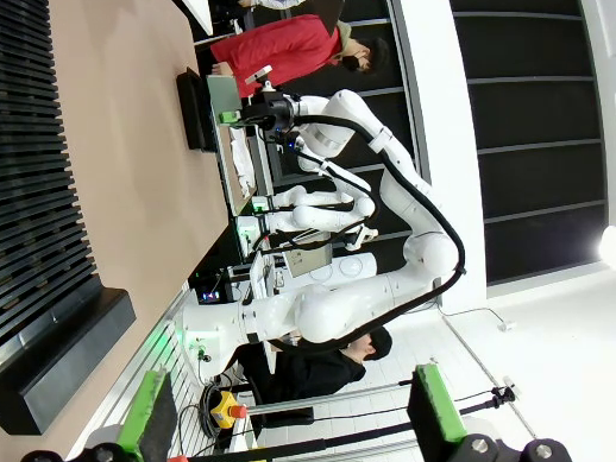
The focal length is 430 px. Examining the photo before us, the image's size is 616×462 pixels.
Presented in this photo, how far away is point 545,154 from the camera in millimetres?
4953

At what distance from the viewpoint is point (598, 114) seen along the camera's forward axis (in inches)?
188.69

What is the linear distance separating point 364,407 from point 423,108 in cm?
325.3

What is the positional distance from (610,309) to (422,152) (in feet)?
9.89

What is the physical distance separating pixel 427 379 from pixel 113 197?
42.9cm

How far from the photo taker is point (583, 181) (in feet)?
16.60

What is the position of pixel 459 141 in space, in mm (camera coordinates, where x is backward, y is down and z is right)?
(-4764, -1054, 1769)

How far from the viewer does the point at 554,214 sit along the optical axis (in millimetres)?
5186

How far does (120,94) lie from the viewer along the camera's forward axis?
517mm

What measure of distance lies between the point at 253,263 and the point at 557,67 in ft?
15.61

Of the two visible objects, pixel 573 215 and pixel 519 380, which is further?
pixel 573 215

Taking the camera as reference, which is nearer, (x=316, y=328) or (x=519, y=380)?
(x=316, y=328)

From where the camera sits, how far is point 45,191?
28.4cm

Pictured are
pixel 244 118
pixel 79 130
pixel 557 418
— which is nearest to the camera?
pixel 79 130

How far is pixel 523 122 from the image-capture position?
483.1cm

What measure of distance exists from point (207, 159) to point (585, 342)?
4.42 m

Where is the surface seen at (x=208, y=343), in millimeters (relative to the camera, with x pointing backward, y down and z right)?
(-1029, 280, -247)

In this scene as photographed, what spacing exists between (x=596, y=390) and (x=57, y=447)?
4141 millimetres

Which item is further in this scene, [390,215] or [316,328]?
[390,215]

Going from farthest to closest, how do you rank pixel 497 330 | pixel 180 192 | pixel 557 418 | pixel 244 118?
pixel 497 330
pixel 557 418
pixel 244 118
pixel 180 192

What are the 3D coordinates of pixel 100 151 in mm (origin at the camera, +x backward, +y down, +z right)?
(-439, -92, -231)

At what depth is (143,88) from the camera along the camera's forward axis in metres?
0.62

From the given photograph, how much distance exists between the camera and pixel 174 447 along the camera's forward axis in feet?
2.56
